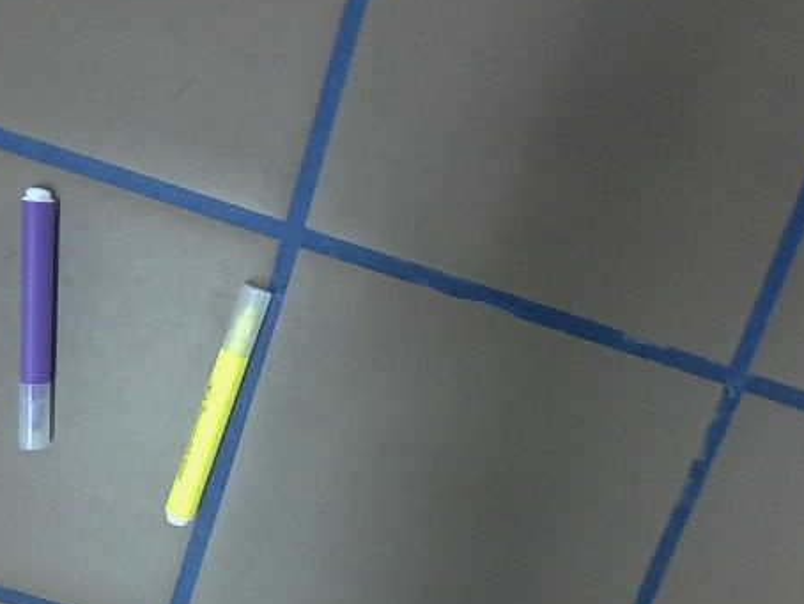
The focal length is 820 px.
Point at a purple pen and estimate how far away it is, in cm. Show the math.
Position in the image: (38, 208)
Edges: (37, 449), (40, 188)
Size in pixels = sqrt((40 - 37)^2 + (449 - 188)^2) = 261 px
True size: about 13.4 cm
Distance from the camera = focal length * true size / size in pixels = 820 * 13.4 / 261 = 42.1 cm
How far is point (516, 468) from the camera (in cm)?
43.7
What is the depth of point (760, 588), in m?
0.450
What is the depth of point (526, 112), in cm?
40.1
